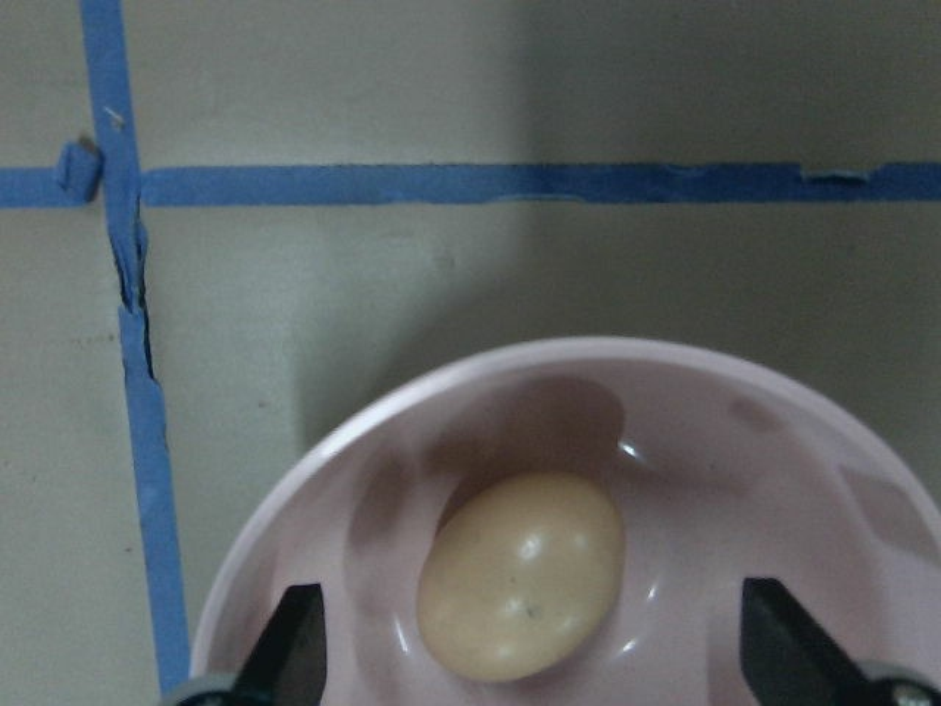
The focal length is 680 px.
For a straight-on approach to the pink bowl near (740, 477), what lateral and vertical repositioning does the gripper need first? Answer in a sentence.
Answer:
Pointing the fingers straight at the pink bowl calls for a shift of 0.056 metres right and 0.024 metres up.
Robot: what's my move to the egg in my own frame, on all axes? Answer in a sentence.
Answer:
Reaching the egg means the fingers travel 0.001 metres left, 0.007 metres up and 0.002 metres forward.
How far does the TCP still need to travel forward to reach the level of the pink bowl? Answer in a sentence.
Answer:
Counting only the direction the gripper points, the pink bowl is ahead of the jaw tips by 0.018 metres.
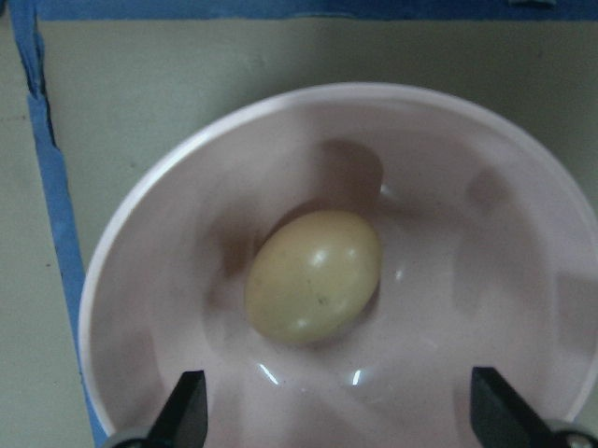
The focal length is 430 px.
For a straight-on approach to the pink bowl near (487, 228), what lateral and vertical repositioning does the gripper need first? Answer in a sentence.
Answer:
Pointing the fingers straight at the pink bowl calls for a shift of 0.052 metres right and 0.057 metres up.
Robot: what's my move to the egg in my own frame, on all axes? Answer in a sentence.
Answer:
Reaching the egg means the fingers travel 0.008 metres left, 0.042 metres up and 0.004 metres back.
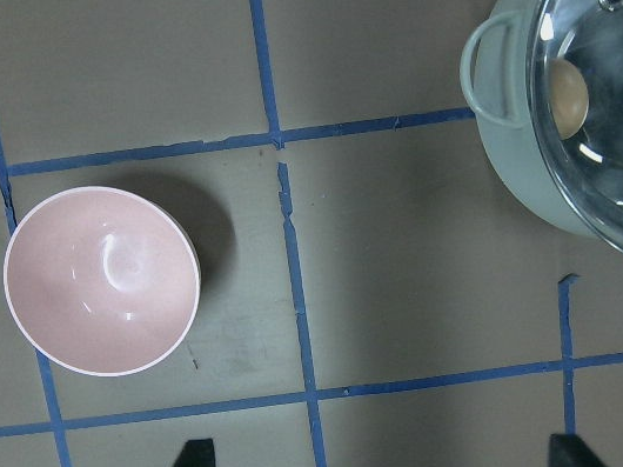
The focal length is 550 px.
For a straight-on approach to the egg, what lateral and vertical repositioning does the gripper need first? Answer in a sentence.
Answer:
Pointing the fingers straight at the egg calls for a shift of 0.152 metres right and 0.147 metres up.
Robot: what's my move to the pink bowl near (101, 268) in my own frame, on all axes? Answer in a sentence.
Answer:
Reaching the pink bowl means the fingers travel 0.217 metres left, 0.011 metres up and 0.312 metres forward.
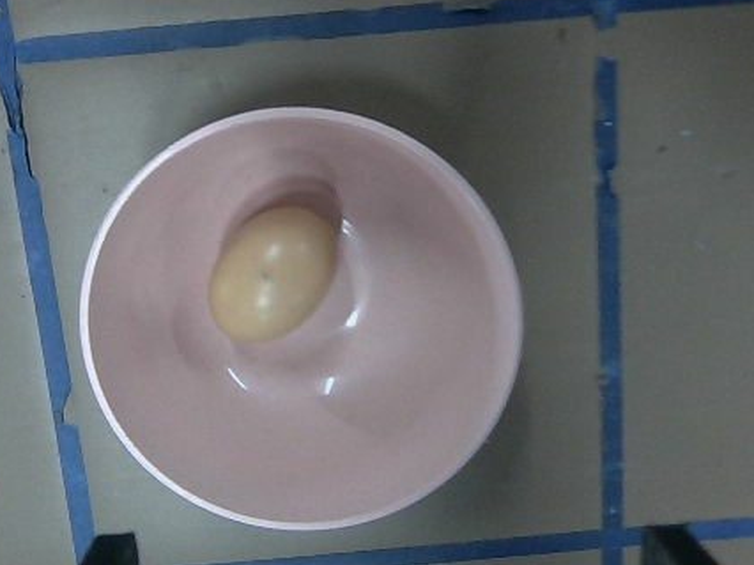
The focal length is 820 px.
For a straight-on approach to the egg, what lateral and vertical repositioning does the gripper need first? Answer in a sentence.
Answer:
Pointing the fingers straight at the egg calls for a shift of 0.031 metres left and 0.034 metres up.
